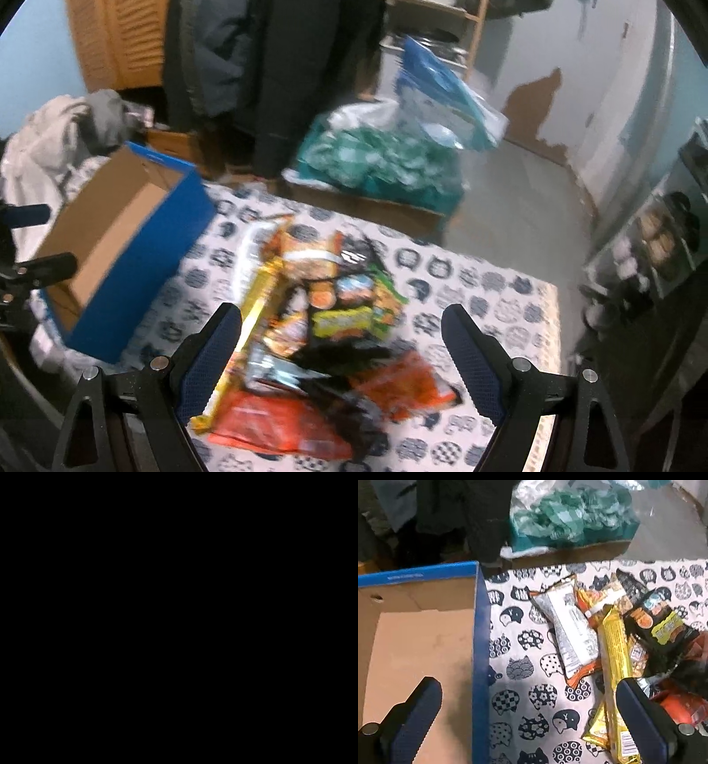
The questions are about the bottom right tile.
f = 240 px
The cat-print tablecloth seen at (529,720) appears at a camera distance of 301 mm.
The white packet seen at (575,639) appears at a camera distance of 319 mm.
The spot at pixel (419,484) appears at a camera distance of 466 mm.
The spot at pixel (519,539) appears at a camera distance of 505 mm.
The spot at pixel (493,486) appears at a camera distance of 411 mm.
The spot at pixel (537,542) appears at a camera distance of 514 mm.
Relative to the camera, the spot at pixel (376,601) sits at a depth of 348 mm.
